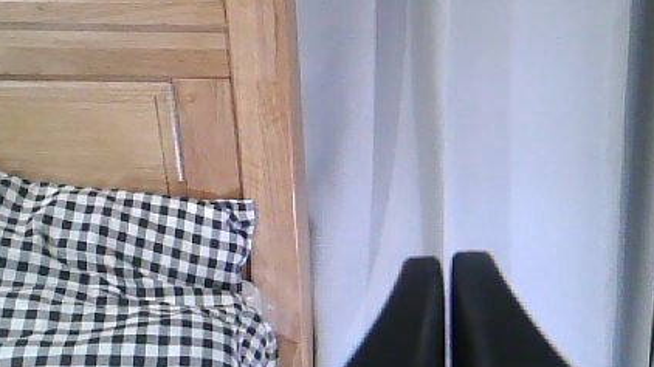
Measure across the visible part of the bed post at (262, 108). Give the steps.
True size ≈ 6.8 cm
Opposite edges: (235, 111), (299, 106)
Size in pixels = sqrt((299 - 235)^2 + (111 - 106)^2) = 64 px
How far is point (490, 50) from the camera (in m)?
0.912
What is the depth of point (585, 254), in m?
0.995
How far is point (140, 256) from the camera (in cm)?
83.3
